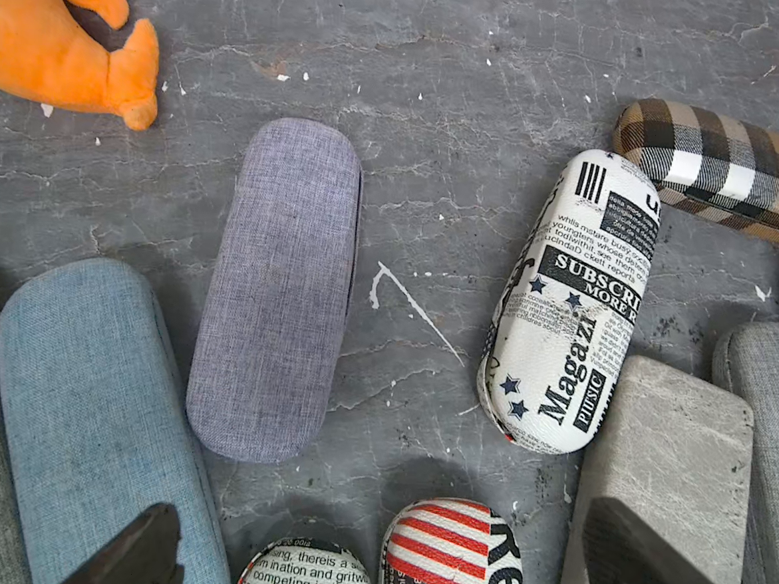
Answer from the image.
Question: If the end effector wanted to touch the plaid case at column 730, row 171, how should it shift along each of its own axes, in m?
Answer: right: 0.199 m, up: 0.025 m and forward: 0.194 m

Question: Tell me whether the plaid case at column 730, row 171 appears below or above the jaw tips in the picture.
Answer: above

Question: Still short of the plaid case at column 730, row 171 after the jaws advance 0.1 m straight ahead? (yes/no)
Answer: yes

